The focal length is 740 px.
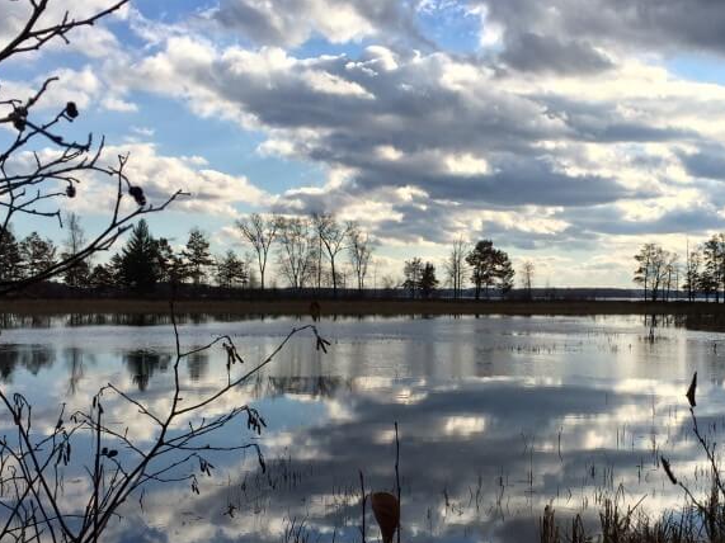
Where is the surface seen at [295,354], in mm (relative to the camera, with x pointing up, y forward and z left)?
(-3324, 29506, 2565)

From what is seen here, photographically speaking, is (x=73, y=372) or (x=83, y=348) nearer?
(x=73, y=372)

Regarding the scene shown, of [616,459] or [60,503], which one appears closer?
[60,503]

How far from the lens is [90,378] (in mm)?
20895

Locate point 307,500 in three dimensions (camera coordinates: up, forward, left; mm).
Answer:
(-2962, 9517, 687)

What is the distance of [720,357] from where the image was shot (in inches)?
1092

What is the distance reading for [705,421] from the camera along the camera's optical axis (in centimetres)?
1415

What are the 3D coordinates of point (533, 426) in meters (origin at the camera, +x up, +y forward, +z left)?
(-3.10, 14.27, -3.40)

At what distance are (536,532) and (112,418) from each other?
950 centimetres

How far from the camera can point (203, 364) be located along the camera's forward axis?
85.2ft

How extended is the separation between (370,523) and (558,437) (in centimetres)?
566

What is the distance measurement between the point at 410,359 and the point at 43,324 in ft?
107

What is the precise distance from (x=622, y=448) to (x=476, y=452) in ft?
8.31

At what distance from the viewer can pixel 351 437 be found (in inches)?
529

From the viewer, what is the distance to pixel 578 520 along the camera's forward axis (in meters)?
6.87

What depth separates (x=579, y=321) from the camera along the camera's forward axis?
207ft

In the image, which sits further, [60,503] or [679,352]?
[679,352]

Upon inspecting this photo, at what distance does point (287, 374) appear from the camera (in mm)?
23048

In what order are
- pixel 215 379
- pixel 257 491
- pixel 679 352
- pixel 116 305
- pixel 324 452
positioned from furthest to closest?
pixel 116 305 > pixel 679 352 > pixel 215 379 > pixel 324 452 > pixel 257 491

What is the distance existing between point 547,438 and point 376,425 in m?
3.44

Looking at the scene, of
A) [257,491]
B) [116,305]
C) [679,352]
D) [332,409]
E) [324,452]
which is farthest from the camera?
[116,305]

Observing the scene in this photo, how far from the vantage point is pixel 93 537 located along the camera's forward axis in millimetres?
1873

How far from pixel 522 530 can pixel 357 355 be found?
2159cm
